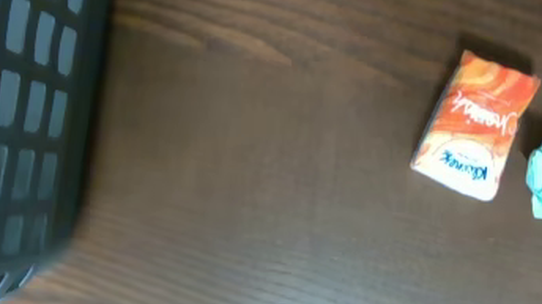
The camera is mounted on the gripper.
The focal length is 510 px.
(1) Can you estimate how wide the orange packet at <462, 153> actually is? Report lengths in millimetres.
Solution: 46 millimetres
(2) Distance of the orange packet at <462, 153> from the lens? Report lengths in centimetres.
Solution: 28.6 centimetres
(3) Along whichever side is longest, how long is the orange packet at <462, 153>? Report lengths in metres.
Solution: 0.072 metres
